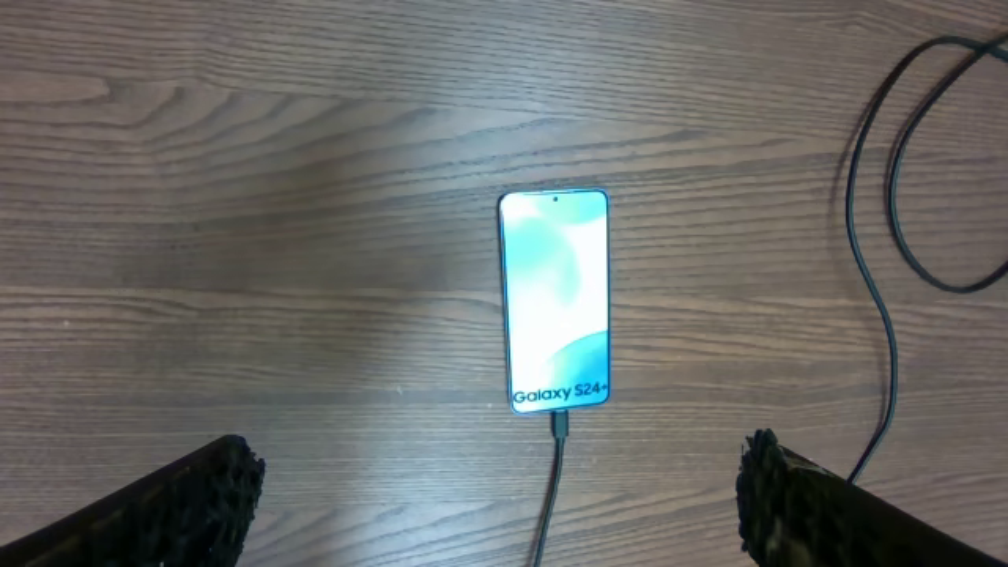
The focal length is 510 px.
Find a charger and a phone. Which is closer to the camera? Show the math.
Charger: at (553, 473), depth ≈ 39.5 cm
Phone: at (555, 300), depth ≈ 35.7 cm
Comparison: 35.7 < 39.5
Closer to the camera: phone
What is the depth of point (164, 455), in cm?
34.0
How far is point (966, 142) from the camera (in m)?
0.400
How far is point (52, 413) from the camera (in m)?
0.322
